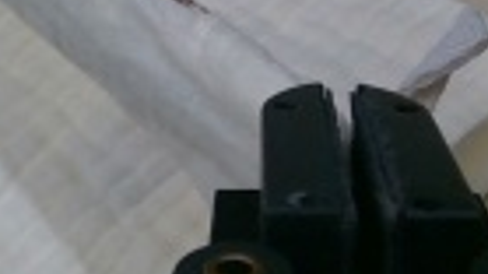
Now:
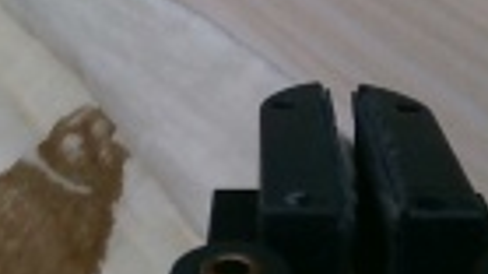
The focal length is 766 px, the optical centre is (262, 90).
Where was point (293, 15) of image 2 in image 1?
out of view
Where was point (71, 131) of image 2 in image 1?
moved
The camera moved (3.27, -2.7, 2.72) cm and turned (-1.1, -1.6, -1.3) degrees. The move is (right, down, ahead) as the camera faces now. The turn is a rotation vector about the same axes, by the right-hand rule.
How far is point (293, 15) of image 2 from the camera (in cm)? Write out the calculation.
Match in image 1: out of view, so can't triangulate
Depth ≈ 20.0 cm
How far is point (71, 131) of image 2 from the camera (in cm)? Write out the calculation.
Match in image 1: it moved, so can't triangulate
Depth ≈ 18.1 cm
